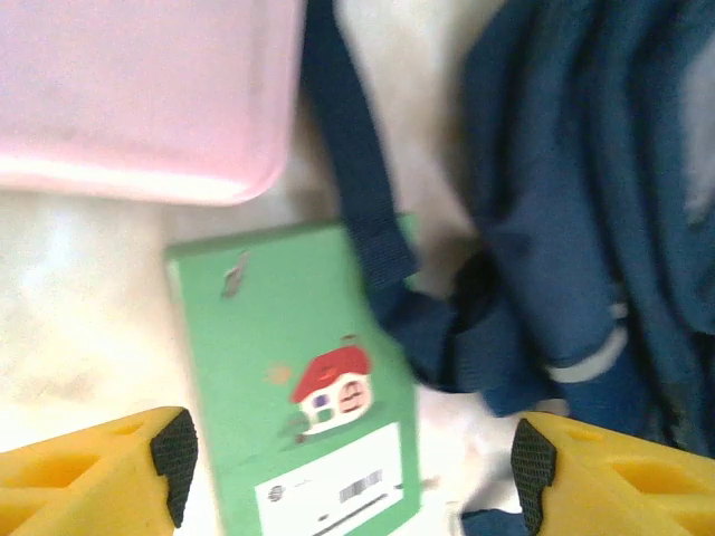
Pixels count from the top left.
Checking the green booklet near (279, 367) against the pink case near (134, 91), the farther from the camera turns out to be the green booklet.
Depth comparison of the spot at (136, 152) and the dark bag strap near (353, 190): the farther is the dark bag strap near (353, 190).
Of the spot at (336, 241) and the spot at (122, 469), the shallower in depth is the spot at (122, 469).
